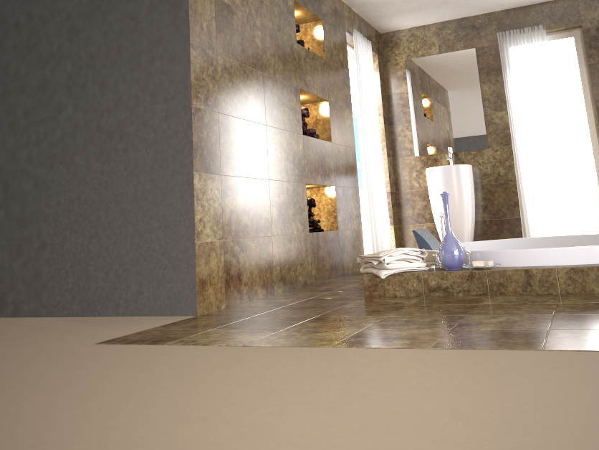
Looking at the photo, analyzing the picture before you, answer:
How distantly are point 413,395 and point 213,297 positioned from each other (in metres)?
1.99

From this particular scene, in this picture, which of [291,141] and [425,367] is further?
[291,141]

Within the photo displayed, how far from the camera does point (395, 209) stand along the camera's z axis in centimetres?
666

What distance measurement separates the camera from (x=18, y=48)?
3810 millimetres

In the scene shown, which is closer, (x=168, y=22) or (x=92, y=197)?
(x=168, y=22)

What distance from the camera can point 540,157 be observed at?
6082 millimetres

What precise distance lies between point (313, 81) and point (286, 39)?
526mm

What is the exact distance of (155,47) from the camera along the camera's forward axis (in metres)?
3.36

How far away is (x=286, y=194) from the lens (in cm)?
427

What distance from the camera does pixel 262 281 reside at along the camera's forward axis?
390 centimetres

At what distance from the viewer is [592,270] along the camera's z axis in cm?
306

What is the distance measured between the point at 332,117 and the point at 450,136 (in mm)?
1837

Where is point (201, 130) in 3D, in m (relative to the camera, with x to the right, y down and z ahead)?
(-0.53, -0.51, 3.34)

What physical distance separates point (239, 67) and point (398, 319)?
188 centimetres

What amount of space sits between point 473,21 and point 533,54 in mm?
719

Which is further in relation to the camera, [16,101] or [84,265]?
[16,101]

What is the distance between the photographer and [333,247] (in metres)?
4.99

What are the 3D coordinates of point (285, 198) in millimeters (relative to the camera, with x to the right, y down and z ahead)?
(-94, -181, 4249)

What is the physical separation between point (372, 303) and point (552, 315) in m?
0.98

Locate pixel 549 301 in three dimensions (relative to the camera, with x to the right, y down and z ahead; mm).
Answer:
(1124, 331, 2903)

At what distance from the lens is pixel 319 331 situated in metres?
2.51

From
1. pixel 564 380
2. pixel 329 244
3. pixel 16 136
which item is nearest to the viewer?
pixel 564 380

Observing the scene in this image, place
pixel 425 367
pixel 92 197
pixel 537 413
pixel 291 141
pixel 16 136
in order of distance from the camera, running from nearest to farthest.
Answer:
pixel 537 413
pixel 425 367
pixel 92 197
pixel 16 136
pixel 291 141
